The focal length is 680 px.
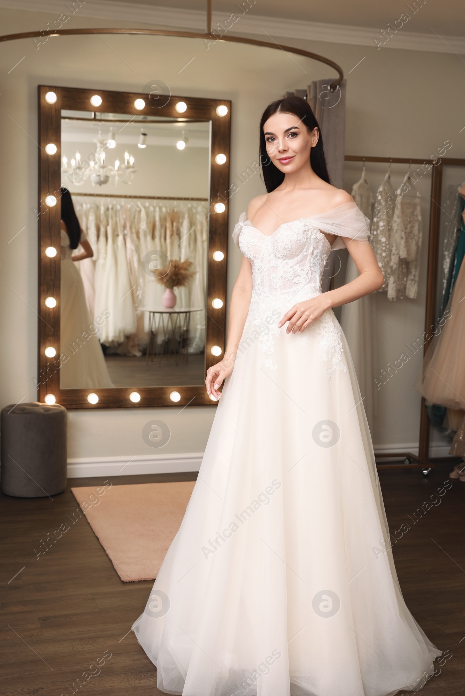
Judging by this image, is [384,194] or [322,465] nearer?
[322,465]

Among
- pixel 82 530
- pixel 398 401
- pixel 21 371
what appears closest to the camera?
pixel 82 530

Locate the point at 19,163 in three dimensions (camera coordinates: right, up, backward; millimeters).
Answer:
(-1218, 1054, -3879)

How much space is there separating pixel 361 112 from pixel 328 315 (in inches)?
110

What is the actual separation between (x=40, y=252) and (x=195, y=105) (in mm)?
1280

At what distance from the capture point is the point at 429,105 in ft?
14.9

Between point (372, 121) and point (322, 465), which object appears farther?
point (372, 121)

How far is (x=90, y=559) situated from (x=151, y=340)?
5.15 ft

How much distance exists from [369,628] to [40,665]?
101 cm

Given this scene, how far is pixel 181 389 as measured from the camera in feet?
14.0

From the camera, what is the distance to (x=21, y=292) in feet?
13.0

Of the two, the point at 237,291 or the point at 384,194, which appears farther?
the point at 384,194

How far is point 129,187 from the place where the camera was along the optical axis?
4.00m

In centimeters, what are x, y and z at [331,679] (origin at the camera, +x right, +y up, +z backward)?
(28, -93, -189)

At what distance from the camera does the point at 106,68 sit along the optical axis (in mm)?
3948

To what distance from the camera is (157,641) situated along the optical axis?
213 cm

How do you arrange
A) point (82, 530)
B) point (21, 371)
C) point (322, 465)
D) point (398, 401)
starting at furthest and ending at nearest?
1. point (398, 401)
2. point (21, 371)
3. point (82, 530)
4. point (322, 465)

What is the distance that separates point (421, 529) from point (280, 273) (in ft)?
6.33

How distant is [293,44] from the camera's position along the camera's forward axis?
423cm

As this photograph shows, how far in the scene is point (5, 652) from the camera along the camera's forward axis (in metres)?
2.16

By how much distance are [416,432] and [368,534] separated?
2.97 metres

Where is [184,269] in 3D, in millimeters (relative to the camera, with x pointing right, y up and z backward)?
(-296, 488, -4181)

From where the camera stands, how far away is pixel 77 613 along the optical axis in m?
2.45
